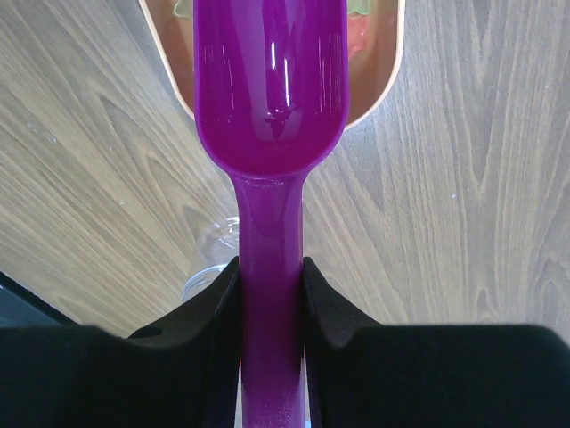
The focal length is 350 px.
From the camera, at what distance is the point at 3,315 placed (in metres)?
0.344

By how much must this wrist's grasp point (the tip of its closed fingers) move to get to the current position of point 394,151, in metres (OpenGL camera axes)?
(0.078, 0.063, -0.085)

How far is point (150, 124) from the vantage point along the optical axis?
21.4 centimetres

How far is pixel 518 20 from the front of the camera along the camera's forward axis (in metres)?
0.182

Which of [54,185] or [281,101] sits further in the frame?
[54,185]

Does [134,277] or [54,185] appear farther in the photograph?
[134,277]

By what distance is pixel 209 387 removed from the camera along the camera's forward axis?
72 mm

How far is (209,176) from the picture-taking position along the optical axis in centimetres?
24.2

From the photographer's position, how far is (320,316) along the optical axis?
84 millimetres

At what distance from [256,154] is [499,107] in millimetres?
178

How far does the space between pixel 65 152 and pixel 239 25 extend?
0.169 meters

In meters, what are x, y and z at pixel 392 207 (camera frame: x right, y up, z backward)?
(0.080, 0.007, -0.268)

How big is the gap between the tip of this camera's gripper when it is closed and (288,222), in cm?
3.5

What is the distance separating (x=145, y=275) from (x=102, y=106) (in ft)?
0.525

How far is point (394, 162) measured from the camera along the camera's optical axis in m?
0.240

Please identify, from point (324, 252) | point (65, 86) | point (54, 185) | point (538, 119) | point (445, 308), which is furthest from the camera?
point (445, 308)

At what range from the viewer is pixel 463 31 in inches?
7.27

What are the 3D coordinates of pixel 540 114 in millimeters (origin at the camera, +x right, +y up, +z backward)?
(161, 64, -220)

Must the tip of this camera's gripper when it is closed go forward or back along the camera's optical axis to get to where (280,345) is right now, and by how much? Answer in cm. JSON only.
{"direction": "back", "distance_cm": 3.0}

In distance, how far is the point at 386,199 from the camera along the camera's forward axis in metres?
0.263

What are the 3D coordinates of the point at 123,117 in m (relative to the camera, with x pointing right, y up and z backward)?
(-0.099, 0.060, -0.210)

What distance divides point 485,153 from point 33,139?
0.973ft

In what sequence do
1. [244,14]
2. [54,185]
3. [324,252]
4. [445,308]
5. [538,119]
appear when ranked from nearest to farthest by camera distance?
[244,14] < [538,119] < [54,185] < [324,252] < [445,308]

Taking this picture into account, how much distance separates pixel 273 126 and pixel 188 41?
88mm

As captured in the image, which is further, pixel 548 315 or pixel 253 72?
pixel 548 315

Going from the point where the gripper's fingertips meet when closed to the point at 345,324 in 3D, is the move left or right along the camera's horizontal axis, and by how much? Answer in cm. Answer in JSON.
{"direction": "right", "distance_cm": 1.9}

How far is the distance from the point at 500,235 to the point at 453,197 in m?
0.070
